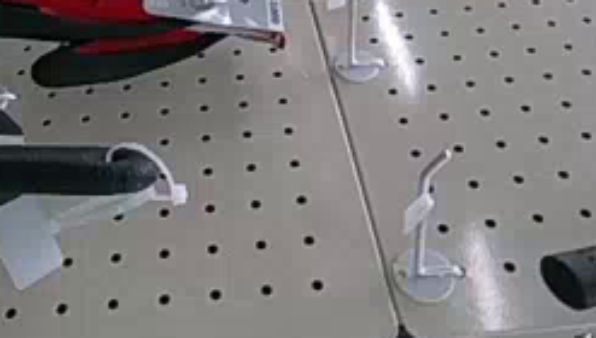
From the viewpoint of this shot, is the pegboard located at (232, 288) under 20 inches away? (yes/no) yes
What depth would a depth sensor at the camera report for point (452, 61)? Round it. about 16 inches
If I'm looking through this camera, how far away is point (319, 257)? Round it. about 12 inches
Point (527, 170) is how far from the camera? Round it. about 14 inches
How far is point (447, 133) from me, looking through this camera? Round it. about 15 inches
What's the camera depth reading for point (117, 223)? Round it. about 12 inches
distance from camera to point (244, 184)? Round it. about 13 inches
